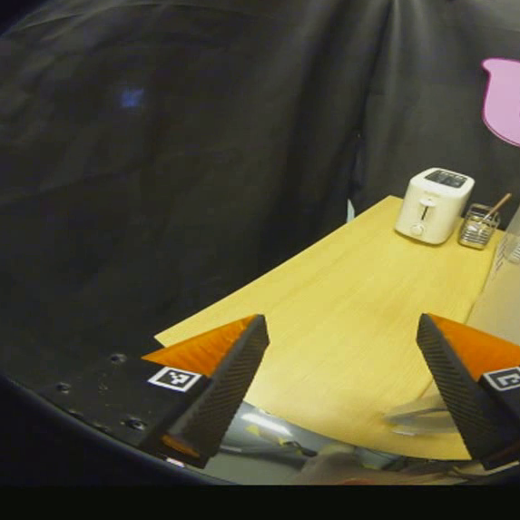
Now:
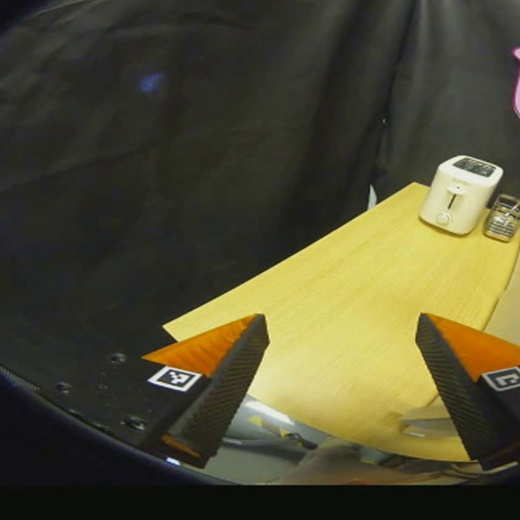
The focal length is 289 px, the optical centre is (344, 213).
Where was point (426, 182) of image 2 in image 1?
[400, 195]
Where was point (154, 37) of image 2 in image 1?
[138, 58]
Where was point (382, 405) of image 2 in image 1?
[368, 405]
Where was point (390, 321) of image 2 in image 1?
[369, 329]
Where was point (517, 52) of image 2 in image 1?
[486, 63]
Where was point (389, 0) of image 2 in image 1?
[363, 17]
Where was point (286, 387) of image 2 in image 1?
[277, 390]
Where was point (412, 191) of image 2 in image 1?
[388, 203]
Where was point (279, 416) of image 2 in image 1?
[273, 425]
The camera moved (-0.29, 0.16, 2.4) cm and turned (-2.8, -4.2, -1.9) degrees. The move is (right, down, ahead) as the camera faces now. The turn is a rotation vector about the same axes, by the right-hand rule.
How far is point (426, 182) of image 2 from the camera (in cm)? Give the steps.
In image 1: (400, 195)
Lens distortion: too large to triangulate
Depth by eye ≈ 81.3 cm
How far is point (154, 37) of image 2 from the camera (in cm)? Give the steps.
In image 1: (138, 58)
Lens distortion: too large to triangulate
Depth by eye ≈ 28.1 cm
